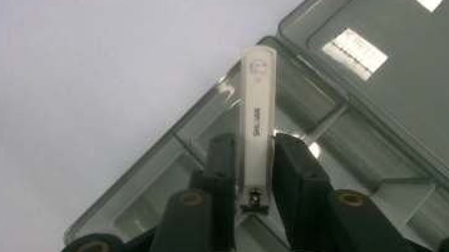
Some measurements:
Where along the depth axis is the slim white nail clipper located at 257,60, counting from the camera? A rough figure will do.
I'd say 0.09 m.
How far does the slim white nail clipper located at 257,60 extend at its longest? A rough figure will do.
It comes to about 0.05 m.
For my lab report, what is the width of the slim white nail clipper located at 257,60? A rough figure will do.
Best guess: 0.01 m.
